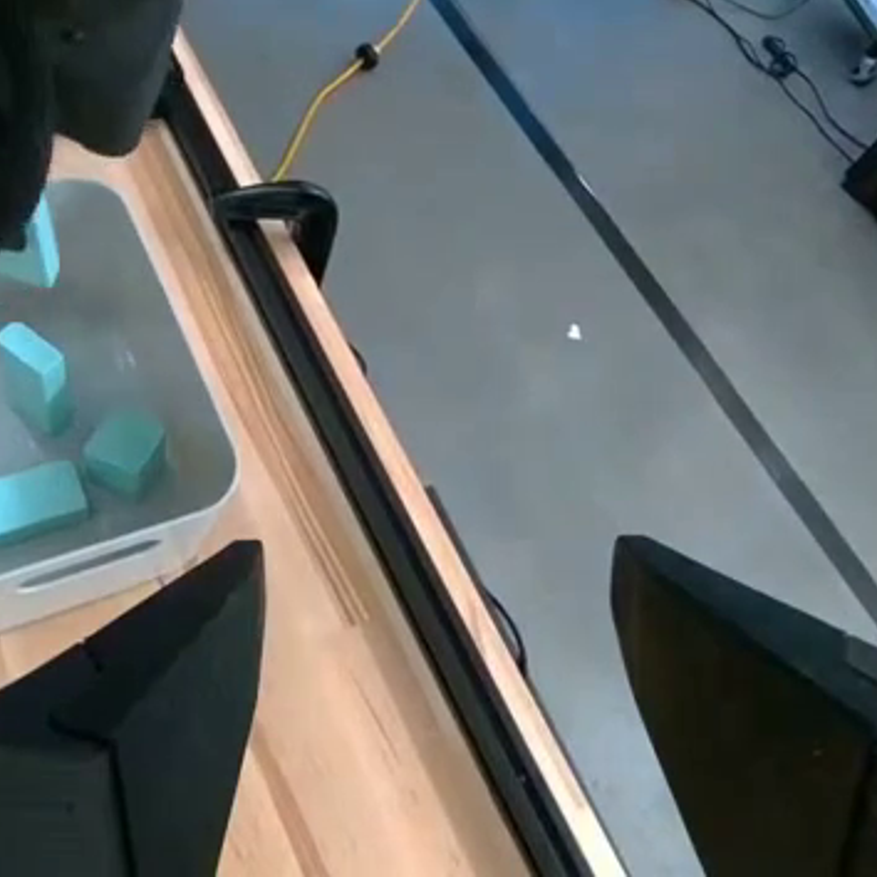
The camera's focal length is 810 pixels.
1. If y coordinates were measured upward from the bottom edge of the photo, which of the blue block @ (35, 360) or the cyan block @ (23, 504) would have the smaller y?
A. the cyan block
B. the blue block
A. the cyan block
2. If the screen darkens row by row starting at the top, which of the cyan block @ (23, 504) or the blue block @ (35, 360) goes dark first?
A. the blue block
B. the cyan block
A. the blue block
